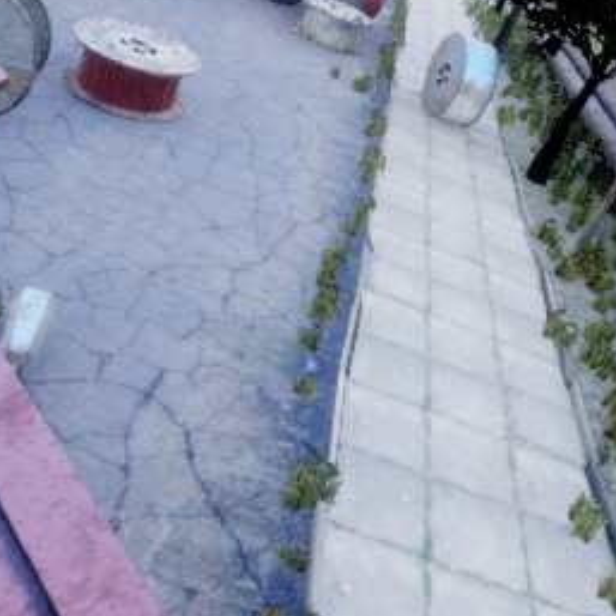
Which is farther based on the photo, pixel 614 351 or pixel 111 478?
pixel 614 351

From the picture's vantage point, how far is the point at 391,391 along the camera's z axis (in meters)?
8.94

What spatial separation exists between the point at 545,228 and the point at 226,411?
27.4 ft

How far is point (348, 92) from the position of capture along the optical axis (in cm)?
1719

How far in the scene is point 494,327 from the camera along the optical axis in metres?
10.9

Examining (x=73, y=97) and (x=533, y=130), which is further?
(x=533, y=130)

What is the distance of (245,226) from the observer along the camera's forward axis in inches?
422

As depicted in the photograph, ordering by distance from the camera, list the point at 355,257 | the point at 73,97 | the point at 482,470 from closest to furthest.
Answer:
the point at 482,470 → the point at 355,257 → the point at 73,97

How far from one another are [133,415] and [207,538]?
1.37m

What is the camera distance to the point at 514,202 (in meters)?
15.2

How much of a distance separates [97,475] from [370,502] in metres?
2.48

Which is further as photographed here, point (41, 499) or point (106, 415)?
point (106, 415)

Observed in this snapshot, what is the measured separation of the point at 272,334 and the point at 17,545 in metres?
6.59

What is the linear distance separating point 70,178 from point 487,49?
10804mm

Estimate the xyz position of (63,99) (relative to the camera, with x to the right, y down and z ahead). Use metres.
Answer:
(-3.80, -3.32, 11.86)

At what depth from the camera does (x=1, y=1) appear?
30.4 ft

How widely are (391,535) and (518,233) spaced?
8.10 meters

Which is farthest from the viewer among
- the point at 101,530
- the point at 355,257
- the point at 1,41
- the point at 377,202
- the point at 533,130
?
the point at 533,130

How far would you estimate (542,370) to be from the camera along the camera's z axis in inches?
411

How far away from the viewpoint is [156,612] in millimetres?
2410

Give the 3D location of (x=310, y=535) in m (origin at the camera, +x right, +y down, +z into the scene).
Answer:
(0.05, 1.86, 7.00)

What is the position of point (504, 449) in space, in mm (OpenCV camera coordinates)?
(2215, 1499, 8825)

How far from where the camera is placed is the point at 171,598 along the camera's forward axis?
242 inches
